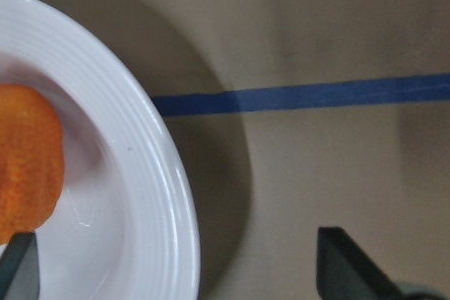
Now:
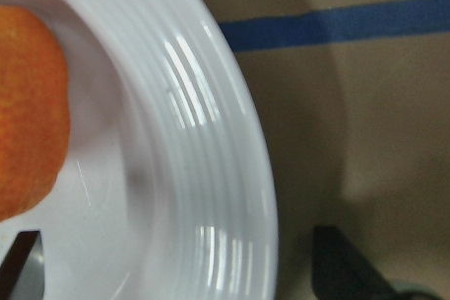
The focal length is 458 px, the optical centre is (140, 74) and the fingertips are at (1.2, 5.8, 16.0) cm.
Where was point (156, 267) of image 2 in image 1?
[126, 265]
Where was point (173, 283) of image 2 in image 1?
[137, 277]
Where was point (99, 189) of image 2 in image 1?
[87, 211]
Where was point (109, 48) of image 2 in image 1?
[90, 118]
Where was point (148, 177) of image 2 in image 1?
[119, 203]
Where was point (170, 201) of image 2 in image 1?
[133, 220]
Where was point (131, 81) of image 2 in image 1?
[104, 140]
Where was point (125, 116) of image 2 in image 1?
[103, 162]
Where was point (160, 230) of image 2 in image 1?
[128, 239]
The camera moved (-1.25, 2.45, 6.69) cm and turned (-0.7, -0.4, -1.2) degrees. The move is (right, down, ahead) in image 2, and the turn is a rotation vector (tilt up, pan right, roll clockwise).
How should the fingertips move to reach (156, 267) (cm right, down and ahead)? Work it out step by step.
In image 1: (126, 265)
Lens distortion: small
Corrected for the turn = (126, 265) rotated by (0.7, 0.4, 1.2) degrees = (125, 258)
Parallax in x = 125 - 156 = -31 px
Pixels from centre = 125 - 140 = -15 px
Depth = (focal length · move right - pixels from centre · move ahead) / parallax = (458 · (-1.25) - (-15) · 6.69) / (-31) = (-572.5 - (-100.35)) / (-31) = -472.15 / (-31) = 15.2 cm
Right of the camera = (x - centre x) · depth / focal length = (156 - 140) · 15.2 / 458 = 0.5 cm
Down from the camera = (y - centre y) · depth / focal length = (267 - 74) · 15.2 / 458 = 6.4 cm
From the fingertips = (right, down, depth) - fingertips = (0.5, 6.4, 15.2) - (1.2, 5.8, 16.0) = (-0.7, 0.6, -0.8) cm
Would the fingertips close on that exact spot? yes
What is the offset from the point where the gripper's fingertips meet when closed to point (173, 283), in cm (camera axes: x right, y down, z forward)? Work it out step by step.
In image 1: (137, 277)
Lens distortion: small
Corrected for the turn = (137, 277) rotated by (0.7, 0.4, 1.2) degrees = (136, 270)
Parallax in x = 136 - 173 = -37 px
Pixels from centre = 136 - 140 = -4 px
Depth = (focal length · move right - pixels from centre · move ahead) / parallax = (458 · (-1.25) - (-4) · 6.69) / (-37) = (-572.5 - (-26.76)) / (-37) = -545.74 / (-37) = 14.7 cm
Right of the camera = (x - centre x) · depth / focal length = (173 - 140) · 14.7 / 458 = 1.1 cm
Down from the camera = (y - centre y) · depth / focal length = (283 - 74) · 14.7 / 458 = 6.7 cm
From the fingertips = (right, down, depth) - fingertips = (1.1, 6.7, 14.7) - (1.2, 5.8, 16.0) = (-0.1, 0.9, -1.3) cm
Would the fingertips close on that exact spot? yes
